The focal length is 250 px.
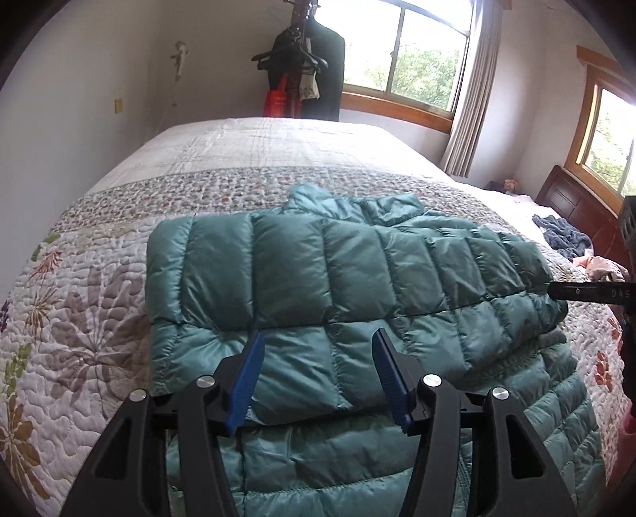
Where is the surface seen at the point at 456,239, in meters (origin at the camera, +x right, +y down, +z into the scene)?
(0.140, -0.032, 0.218)

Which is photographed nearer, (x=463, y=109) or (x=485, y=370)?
(x=485, y=370)

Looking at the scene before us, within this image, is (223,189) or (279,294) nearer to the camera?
(279,294)

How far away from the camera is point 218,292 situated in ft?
0.495

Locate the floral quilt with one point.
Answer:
[80,318]

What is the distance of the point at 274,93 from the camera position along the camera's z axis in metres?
1.191

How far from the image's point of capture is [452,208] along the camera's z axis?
412 mm

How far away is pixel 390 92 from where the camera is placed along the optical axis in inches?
59.58

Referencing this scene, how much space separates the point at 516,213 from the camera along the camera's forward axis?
1.310 metres

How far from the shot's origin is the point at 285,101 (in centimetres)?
125.1

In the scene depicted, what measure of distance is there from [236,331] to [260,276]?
1.57 inches

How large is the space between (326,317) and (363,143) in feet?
2.316

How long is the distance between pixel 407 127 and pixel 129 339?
2107 millimetres

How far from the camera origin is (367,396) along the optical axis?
13.3cm

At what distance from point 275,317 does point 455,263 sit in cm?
16.4

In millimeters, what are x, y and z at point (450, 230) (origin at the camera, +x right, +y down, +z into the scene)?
(159, -49, 260)

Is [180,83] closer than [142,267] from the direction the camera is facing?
No

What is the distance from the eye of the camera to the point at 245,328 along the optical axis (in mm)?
149
